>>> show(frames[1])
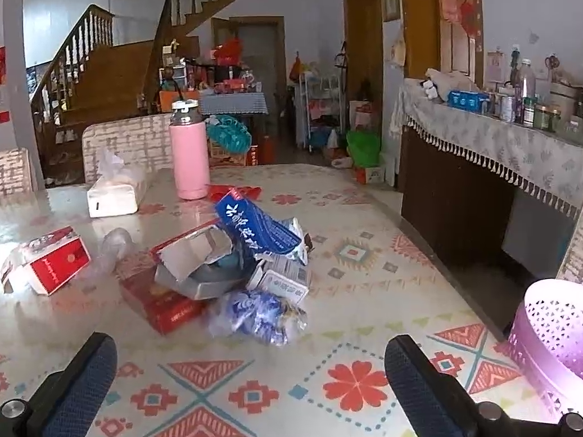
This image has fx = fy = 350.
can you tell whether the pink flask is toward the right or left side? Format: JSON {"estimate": "left"}
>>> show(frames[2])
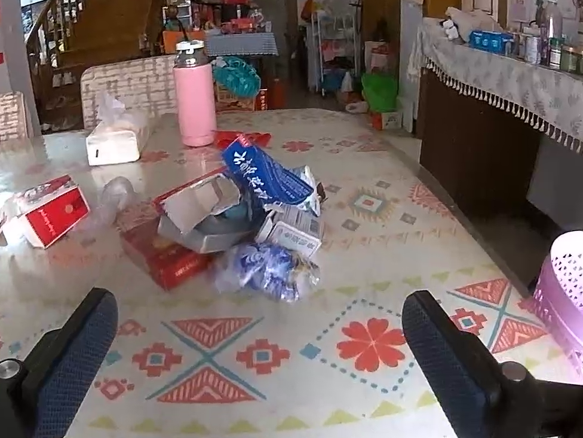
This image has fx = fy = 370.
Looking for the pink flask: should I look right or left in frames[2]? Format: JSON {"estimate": "left"}
